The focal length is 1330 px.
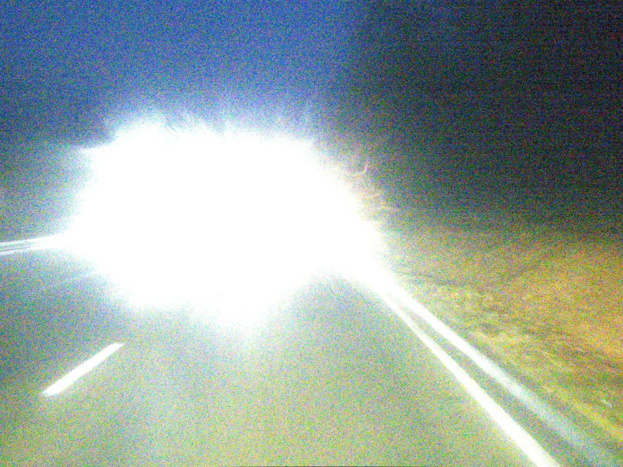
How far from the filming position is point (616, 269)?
1829 centimetres

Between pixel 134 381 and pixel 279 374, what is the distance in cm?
142

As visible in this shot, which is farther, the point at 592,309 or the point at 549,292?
the point at 549,292

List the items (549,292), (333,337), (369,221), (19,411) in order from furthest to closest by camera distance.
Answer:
(369,221), (549,292), (333,337), (19,411)

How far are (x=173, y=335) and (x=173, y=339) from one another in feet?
2.37

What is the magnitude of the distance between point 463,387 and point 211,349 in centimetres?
375

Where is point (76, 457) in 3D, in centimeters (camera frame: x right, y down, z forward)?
(-145, 137, 823)

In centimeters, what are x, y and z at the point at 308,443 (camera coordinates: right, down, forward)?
(-2, 135, 862)

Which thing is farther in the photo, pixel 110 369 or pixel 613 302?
pixel 613 302

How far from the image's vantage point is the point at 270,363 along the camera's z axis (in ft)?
44.3

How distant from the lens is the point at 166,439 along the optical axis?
8920mm

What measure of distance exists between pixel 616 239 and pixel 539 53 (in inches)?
622

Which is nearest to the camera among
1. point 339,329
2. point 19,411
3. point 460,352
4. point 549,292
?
point 19,411

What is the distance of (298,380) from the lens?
12204 mm

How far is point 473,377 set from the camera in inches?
487

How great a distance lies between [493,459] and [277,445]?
142cm

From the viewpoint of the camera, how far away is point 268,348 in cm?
1472

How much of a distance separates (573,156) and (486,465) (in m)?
24.9

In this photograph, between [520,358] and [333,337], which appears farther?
[333,337]

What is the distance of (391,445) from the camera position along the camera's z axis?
8.94m

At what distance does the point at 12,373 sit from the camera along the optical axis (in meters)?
12.1

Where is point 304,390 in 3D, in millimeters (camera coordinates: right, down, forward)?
(-55, 1298, 11073)

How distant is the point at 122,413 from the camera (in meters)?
10.0
